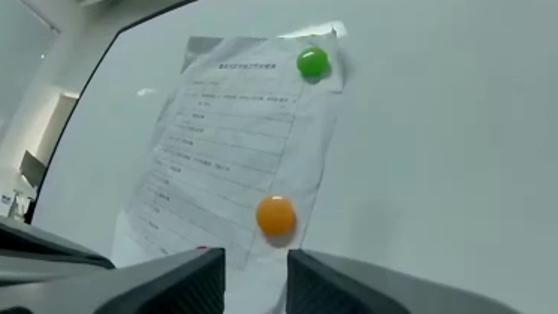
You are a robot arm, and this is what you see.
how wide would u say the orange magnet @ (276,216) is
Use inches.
1.1in

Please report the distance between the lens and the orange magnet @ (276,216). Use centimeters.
15.9cm

